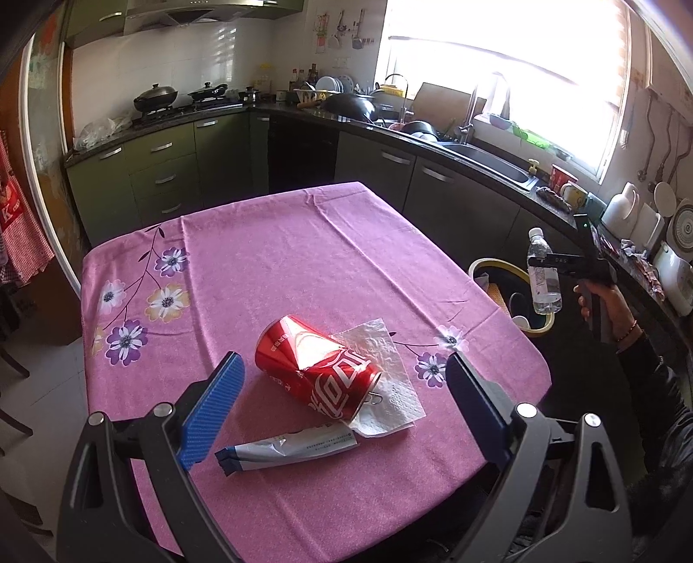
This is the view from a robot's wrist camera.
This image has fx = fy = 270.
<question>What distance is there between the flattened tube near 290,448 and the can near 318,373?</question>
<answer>7 cm or so.</answer>
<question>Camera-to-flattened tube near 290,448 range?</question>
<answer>Approximately 19 cm.</answer>
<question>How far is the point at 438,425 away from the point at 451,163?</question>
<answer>Around 84 cm, point to point.</answer>
